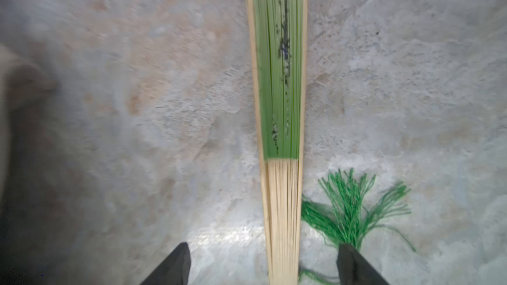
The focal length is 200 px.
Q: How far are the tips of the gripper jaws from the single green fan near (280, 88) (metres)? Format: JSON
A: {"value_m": 0.082}
